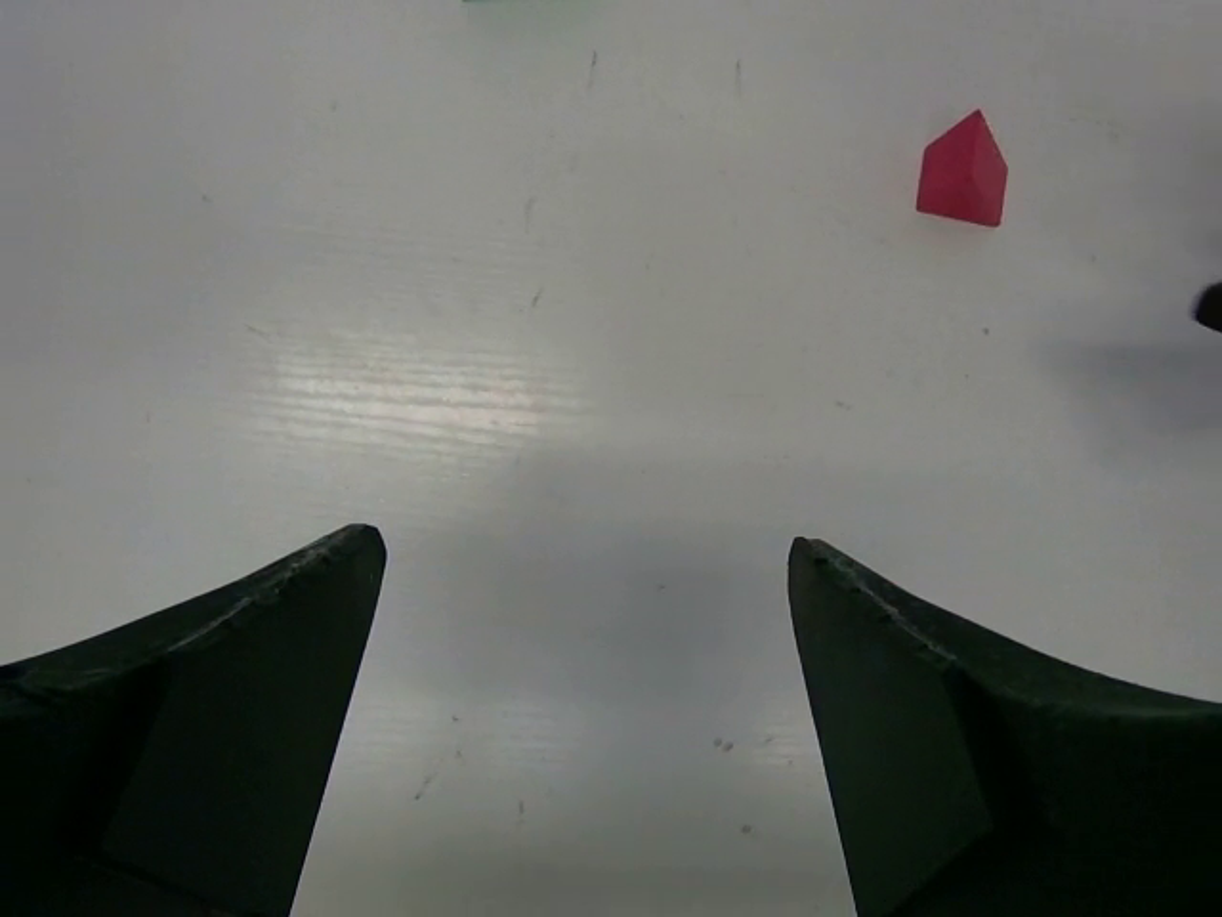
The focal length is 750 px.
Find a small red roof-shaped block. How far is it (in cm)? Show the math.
Position in the image: (965, 170)
Edges: (958, 218), (972, 114)
Size in pixels = √((972 − 958)² + (218 − 114)²) = 105 px
Actual size ≈ 4.4 cm
Distance from the camera = focal length × actual size ÷ size in pixels = 750 × 4.4 ÷ 105 = 31.4 cm
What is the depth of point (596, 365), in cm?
32.4
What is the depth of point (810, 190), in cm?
33.4
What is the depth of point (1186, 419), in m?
0.355
